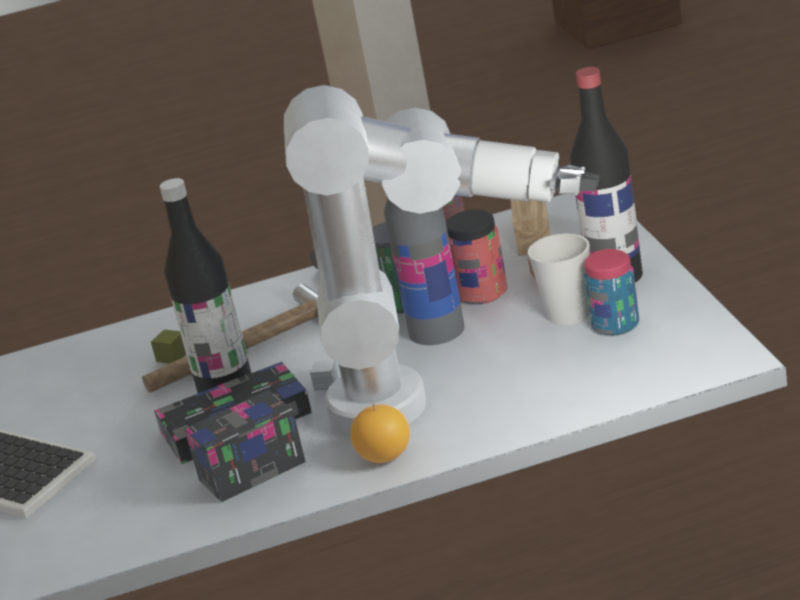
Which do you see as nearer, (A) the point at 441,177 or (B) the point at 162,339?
(A) the point at 441,177

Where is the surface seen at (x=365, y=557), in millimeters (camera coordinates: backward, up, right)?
(-3205, -475, -64)

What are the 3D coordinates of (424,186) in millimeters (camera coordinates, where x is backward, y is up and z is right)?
(-2054, 134, 29)

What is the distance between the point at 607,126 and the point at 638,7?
3.039 m

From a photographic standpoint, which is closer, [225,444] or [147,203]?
[225,444]

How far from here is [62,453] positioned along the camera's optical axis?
219.2 centimetres

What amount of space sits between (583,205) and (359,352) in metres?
0.410

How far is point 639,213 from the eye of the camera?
4216mm

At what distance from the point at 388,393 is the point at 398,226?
22.7 cm

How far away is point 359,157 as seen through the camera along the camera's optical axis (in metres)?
1.961

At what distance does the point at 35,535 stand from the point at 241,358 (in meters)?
0.357

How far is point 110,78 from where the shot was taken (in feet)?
18.833

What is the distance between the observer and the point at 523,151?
205.1 cm

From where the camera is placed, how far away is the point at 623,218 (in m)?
2.297

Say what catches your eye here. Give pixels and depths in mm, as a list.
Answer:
- jar [477,256]: 2330 mm
- bottle [201,297]: 2189 mm

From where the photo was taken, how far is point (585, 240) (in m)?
2.264

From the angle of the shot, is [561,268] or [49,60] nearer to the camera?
[561,268]

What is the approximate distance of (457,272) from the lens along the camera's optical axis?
2.354 m
